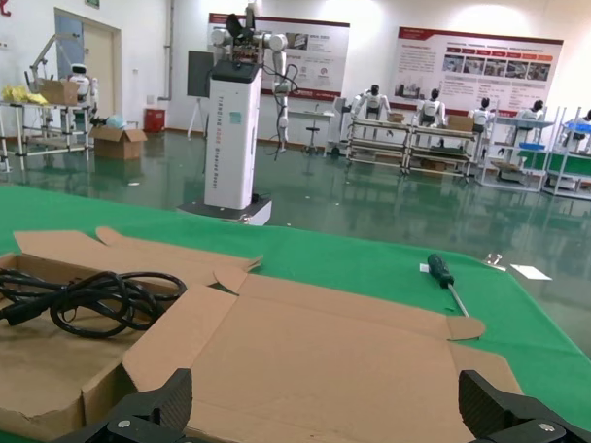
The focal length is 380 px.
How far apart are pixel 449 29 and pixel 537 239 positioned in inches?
167.15

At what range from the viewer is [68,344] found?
397 millimetres

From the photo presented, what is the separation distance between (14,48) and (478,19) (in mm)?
6956

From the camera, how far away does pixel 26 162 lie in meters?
4.354

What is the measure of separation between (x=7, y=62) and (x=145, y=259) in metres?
6.069

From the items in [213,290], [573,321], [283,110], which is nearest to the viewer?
[213,290]

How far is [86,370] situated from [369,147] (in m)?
6.475

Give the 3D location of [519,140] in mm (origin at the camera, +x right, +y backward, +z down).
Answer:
(3608, -6072, -1308)

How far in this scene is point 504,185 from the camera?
19.583 feet

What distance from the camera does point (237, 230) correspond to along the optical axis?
30.76 inches

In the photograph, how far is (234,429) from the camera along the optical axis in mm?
265

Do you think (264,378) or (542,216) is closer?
(264,378)

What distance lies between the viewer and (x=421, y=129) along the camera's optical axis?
626.7cm

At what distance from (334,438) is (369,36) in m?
7.176

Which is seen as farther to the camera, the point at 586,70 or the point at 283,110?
the point at 586,70

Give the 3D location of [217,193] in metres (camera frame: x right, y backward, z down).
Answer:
(-0.534, -2.604, -0.189)

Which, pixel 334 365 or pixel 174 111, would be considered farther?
pixel 174 111

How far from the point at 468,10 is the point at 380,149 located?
8.730 feet

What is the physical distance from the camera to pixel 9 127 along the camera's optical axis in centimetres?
439.0

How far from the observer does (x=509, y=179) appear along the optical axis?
20.258 feet

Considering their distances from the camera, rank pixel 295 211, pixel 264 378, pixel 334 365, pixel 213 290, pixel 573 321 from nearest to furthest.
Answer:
pixel 264 378, pixel 334 365, pixel 213 290, pixel 573 321, pixel 295 211

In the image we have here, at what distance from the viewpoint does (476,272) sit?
69.9 centimetres

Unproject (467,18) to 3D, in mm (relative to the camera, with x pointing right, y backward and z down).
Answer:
(2834, -6217, -3352)
